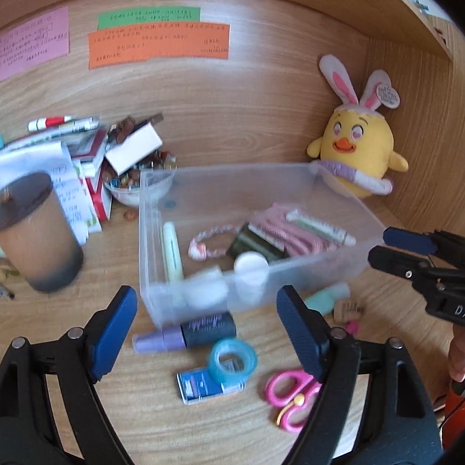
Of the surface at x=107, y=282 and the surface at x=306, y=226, the surface at x=107, y=282 is lower.
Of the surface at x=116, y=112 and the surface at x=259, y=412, the surface at x=259, y=412 is lower.
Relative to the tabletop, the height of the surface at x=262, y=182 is 0.049 m.
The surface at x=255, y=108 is 0.124 m above the tabletop.
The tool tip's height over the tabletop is 0.080 m.
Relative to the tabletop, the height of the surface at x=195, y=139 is 0.070 m.
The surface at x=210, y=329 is 0.025 m above the tabletop.
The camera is 0.196 m above the tabletop.
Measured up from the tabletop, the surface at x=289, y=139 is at 0.065 m.
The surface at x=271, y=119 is 0.104 m above the tabletop.
